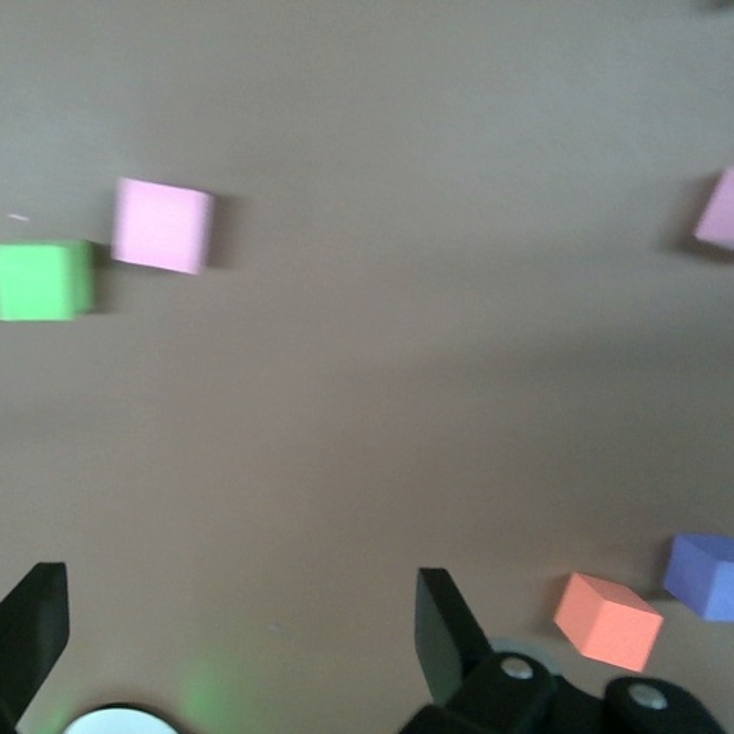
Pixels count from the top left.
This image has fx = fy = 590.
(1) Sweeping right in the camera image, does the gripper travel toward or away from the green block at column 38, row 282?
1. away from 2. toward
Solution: 1
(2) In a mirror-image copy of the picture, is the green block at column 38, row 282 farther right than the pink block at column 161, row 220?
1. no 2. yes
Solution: 2
